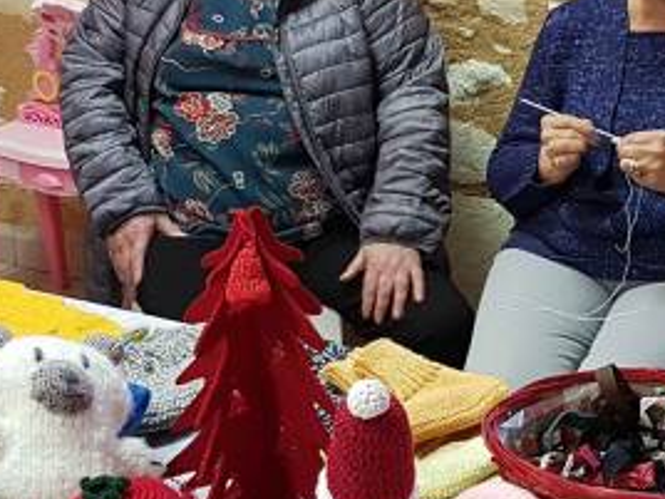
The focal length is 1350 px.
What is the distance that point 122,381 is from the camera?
1341 millimetres

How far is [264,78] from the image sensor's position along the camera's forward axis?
8.51 ft

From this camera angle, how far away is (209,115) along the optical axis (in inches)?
104

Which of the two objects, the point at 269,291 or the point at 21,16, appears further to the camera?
the point at 21,16

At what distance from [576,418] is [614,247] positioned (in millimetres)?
951

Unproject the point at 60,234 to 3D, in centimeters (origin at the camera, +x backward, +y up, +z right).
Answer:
(-353, 4, -69)

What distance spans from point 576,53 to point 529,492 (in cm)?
127

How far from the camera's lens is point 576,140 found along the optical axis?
2135mm

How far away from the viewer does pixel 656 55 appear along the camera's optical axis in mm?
2224

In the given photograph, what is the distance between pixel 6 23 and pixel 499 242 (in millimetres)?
1746

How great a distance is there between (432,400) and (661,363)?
2.43ft

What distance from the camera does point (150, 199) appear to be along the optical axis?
265 centimetres

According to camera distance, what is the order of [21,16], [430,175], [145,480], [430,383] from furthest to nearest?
[21,16] > [430,175] > [430,383] > [145,480]

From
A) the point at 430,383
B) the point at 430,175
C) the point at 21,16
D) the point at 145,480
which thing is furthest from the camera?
the point at 21,16

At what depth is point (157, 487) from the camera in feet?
3.96

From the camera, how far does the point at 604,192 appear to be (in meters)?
2.25

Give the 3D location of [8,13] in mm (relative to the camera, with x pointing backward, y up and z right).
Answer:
(-3891, 663, -903)

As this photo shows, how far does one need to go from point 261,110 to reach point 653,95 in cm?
77

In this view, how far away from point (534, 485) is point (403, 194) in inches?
54.3

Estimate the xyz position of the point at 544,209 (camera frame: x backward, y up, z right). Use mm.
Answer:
(-2339, 69, 371)

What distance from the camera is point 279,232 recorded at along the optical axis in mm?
2602

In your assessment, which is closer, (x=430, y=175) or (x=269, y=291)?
(x=269, y=291)

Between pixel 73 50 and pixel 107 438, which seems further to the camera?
pixel 73 50
